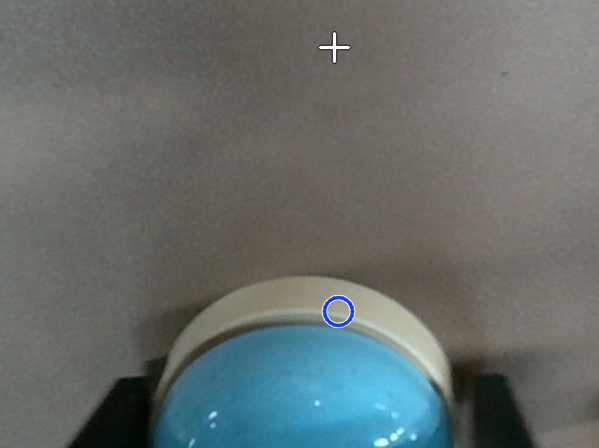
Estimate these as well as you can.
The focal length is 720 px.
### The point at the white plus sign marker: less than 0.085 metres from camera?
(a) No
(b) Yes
(a) No

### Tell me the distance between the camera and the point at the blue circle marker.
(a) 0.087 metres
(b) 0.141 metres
(b) 0.141 metres

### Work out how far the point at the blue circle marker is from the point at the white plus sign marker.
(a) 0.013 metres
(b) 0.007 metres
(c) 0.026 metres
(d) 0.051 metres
(d) 0.051 metres

